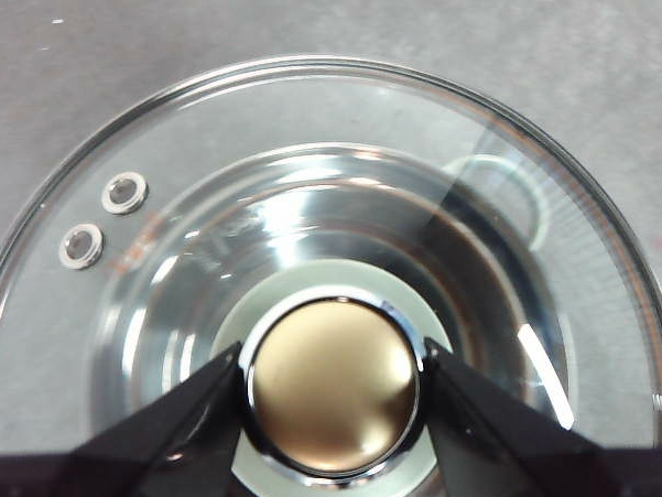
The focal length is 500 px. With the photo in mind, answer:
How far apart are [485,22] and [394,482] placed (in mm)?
459

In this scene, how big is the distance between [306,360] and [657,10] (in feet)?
1.811

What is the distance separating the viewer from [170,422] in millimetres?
88

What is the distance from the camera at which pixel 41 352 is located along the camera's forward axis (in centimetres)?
38.8

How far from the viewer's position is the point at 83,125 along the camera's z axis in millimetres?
431

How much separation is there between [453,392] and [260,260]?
99 mm

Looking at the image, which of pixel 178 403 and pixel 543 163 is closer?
pixel 178 403

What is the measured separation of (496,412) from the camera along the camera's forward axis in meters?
0.090

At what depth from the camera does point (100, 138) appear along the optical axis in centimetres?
18.7

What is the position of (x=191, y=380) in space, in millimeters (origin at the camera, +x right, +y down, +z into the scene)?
(-29, 28, 105)

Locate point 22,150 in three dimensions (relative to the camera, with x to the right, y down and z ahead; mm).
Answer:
(-259, -82, 425)

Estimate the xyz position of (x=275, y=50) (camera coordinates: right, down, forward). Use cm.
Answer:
(-4.9, -17.8, 45.3)

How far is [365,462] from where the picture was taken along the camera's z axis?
104 mm

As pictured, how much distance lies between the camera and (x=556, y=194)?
0.589 ft

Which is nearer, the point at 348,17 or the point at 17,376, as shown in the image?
the point at 17,376

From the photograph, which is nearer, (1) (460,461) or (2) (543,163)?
(1) (460,461)

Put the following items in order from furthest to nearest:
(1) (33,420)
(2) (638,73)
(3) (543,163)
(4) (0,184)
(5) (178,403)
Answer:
(2) (638,73) > (4) (0,184) > (1) (33,420) > (3) (543,163) > (5) (178,403)

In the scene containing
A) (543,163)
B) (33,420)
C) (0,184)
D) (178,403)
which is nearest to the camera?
(178,403)

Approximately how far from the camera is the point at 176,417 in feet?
0.295

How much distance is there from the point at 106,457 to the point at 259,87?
0.158m

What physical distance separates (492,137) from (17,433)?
394 mm

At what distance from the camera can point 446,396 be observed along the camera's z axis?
10.2 centimetres

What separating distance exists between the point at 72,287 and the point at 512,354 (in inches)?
13.62
